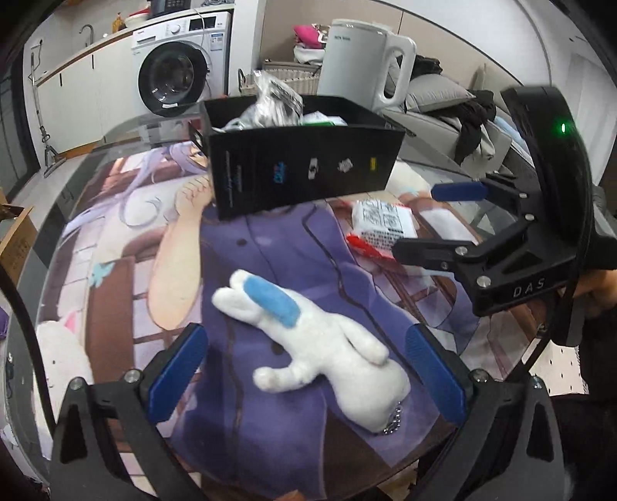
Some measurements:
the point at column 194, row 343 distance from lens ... 0.09 m.
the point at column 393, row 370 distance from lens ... 0.10 m.
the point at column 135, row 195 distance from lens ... 0.19 m.
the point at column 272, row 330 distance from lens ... 0.12 m.
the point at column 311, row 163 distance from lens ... 0.18 m.
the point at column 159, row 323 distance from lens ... 0.12 m.
